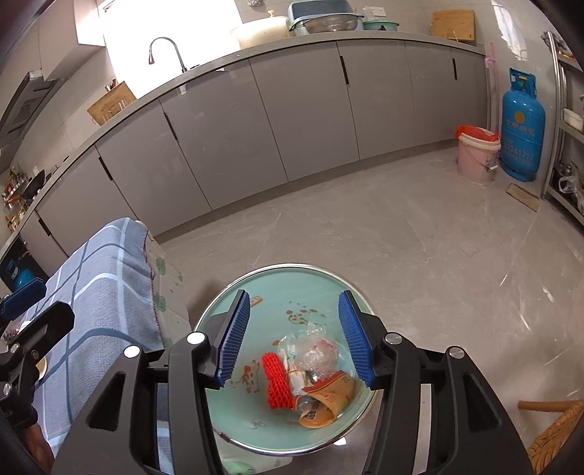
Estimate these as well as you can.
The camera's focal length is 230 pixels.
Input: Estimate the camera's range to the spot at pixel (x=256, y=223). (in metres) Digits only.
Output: 1.07
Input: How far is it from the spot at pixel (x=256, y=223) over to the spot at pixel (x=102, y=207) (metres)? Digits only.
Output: 0.91
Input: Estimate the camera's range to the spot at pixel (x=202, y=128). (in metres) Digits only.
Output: 0.85
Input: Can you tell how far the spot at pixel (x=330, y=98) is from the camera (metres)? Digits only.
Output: 0.88
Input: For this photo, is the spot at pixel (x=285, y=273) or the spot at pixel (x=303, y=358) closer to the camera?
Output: spot at pixel (x=285, y=273)
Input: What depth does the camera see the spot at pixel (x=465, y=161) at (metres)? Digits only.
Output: 0.86
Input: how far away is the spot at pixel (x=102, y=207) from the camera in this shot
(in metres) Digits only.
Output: 0.91
